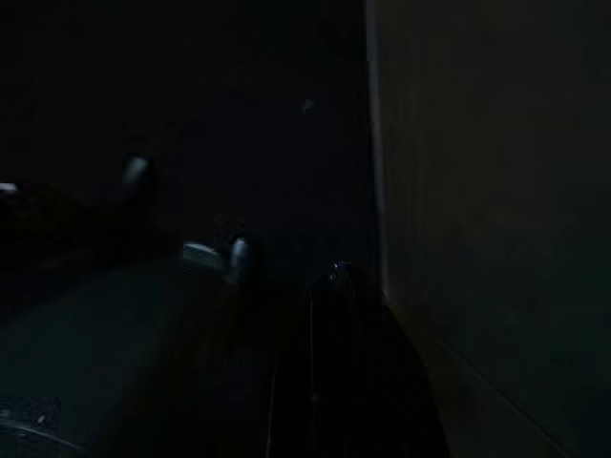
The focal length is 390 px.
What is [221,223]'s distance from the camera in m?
0.665

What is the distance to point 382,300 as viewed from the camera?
0.300 ft

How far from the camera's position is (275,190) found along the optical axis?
26.36 inches

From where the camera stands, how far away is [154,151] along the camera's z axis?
66.2cm

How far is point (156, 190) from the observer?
71.7cm

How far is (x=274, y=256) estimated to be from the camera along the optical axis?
657 millimetres

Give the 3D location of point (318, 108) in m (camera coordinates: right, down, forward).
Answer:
(0.027, -0.207, 0.701)

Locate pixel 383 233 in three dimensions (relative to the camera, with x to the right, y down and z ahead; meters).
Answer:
(0.134, 0.018, 0.651)

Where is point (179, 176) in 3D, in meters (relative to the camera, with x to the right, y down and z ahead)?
(-0.217, -0.079, 0.673)

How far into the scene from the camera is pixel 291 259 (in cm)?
72.3

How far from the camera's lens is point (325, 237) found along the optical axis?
69.8 cm

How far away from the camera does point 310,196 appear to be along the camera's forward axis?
712 millimetres
